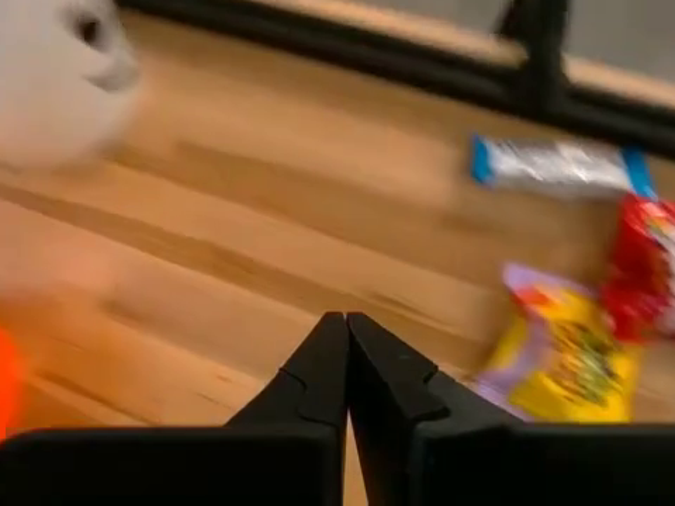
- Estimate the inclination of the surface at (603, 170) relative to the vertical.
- about 72°
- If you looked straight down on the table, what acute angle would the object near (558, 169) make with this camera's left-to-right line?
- about 4°
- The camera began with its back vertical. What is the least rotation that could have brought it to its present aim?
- about 82°
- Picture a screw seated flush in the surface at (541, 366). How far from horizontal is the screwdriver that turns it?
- about 78°
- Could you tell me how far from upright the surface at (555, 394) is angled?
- about 79°
